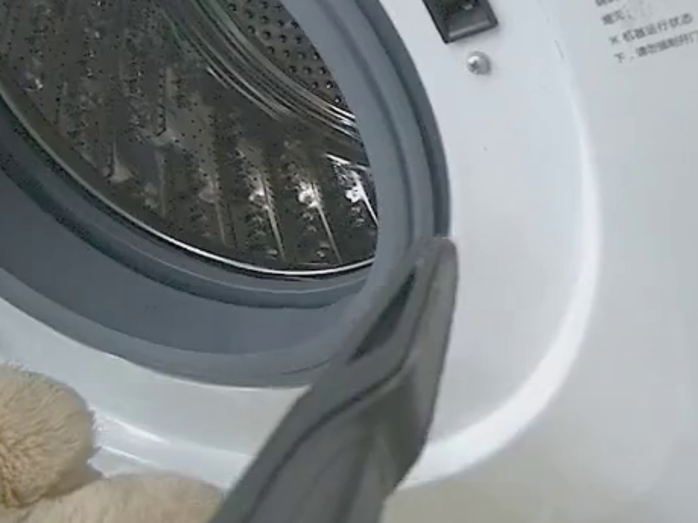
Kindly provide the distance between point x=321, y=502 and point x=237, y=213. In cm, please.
approx 53.2 centimetres
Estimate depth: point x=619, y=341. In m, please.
Its depth is about 0.309 metres.
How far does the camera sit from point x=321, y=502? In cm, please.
7.4 centimetres from the camera.
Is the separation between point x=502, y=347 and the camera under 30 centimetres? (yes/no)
no
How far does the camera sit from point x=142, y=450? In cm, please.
It's about 56.6 centimetres away.
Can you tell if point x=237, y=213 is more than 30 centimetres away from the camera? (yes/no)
yes
